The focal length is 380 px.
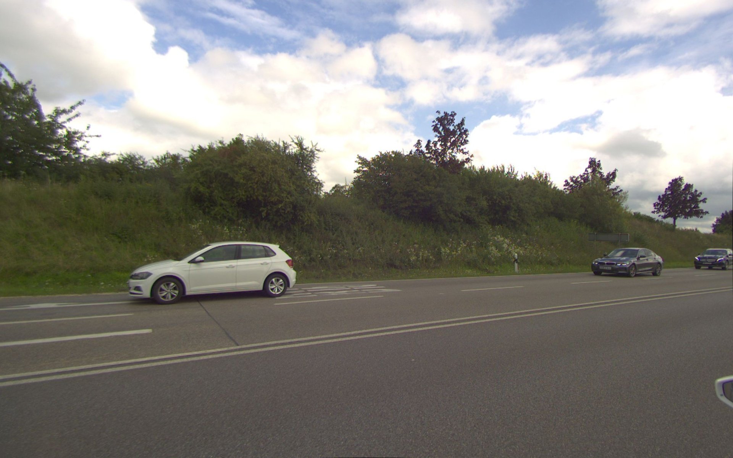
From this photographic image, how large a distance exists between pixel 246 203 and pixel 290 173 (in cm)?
291

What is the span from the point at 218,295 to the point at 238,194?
913cm

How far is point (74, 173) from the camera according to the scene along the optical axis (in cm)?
1975

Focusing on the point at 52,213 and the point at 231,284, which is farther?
the point at 52,213

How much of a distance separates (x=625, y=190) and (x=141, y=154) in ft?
126

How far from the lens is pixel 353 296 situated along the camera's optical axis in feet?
31.5

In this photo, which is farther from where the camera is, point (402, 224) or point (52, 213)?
point (402, 224)

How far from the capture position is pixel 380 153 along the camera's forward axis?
2545cm

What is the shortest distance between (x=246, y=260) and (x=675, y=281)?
1630 cm

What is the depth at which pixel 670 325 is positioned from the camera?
669 cm

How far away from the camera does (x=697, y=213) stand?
4628 cm

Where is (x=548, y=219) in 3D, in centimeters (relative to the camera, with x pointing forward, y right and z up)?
(3188, 1519, 98)

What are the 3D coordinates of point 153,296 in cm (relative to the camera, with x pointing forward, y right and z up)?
(920, -528, -153)

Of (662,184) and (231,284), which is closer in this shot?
(231,284)

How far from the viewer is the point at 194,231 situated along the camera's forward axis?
16.4m

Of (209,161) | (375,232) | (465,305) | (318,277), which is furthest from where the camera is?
(375,232)

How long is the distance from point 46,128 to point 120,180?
480 centimetres

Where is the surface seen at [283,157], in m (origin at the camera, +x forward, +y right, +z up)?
(18.20, -4.15, 3.46)

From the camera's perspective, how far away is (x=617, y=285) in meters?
13.0

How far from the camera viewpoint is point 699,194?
46626 millimetres

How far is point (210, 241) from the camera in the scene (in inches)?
628

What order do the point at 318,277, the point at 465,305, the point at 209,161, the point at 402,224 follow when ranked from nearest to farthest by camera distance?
1. the point at 465,305
2. the point at 318,277
3. the point at 209,161
4. the point at 402,224

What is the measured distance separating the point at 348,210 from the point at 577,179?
1068 inches
